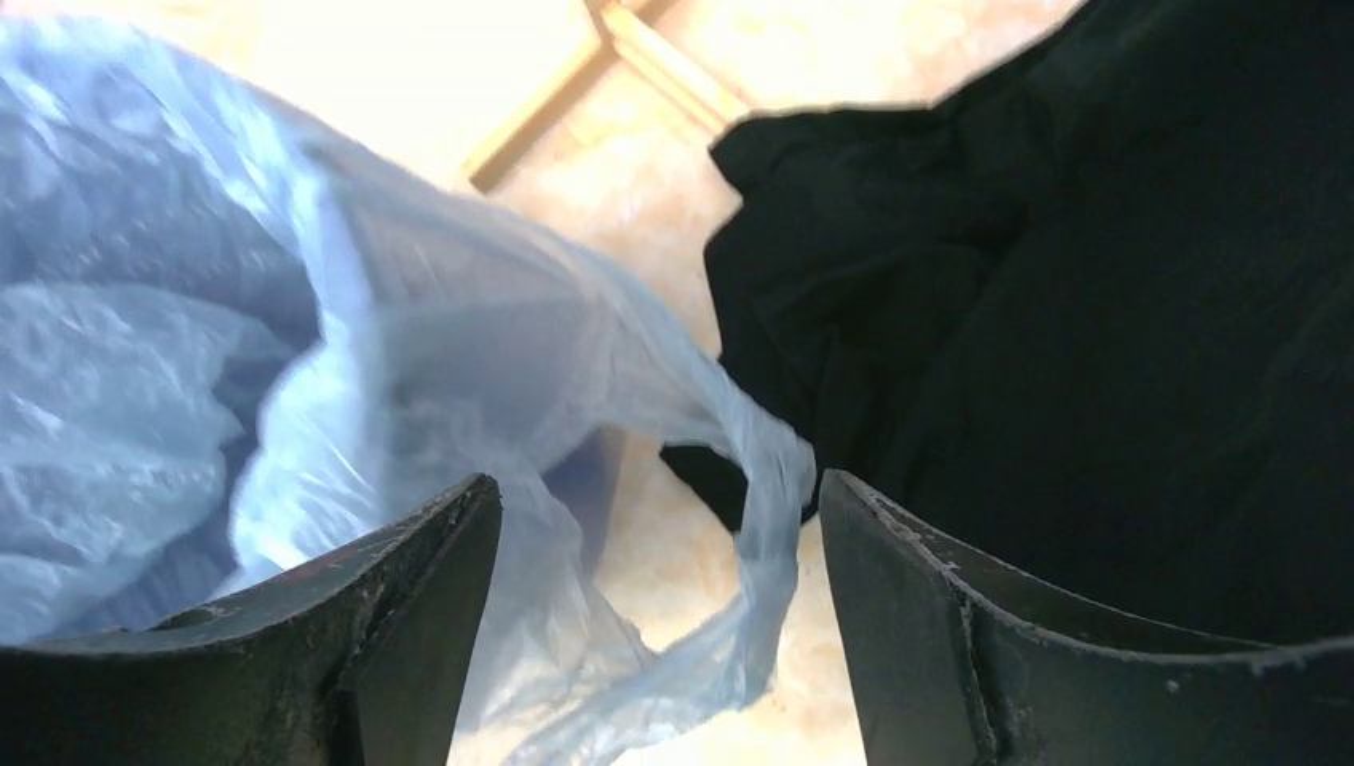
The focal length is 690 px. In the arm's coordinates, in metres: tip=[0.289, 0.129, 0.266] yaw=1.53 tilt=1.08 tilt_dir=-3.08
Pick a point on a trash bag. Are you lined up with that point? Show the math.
Trash bag: pixel (486, 347)
Going straight down, the gripper lands at: (755, 512)
Error right in the picture ≈ -0.050 m
Error up in the picture ≈ 0.037 m
Picture right, in the arm's axes = (cos(yaw), sin(yaw)) = (cos(1.53), sin(1.53)) = (0.041, 0.999)
Picture up, in the arm's axes = (-sin(yaw), cos(yaw)) = (-0.999, 0.041)
Move = error right × picture right + error up × picture up = -0.050 × (0.041, 0.999) + 0.037 × (-0.999, 0.041) = (-0.039, -0.048) m
New position = tip + move = (0.289, 0.129) + (-0.039, -0.048) = (0.250, 0.081) m
Length of the move = √((-0.039)² + (-0.048)²) = 0.062 m
Lined up (within 0.02 m)? 0.062 ≥ 0.02, so no
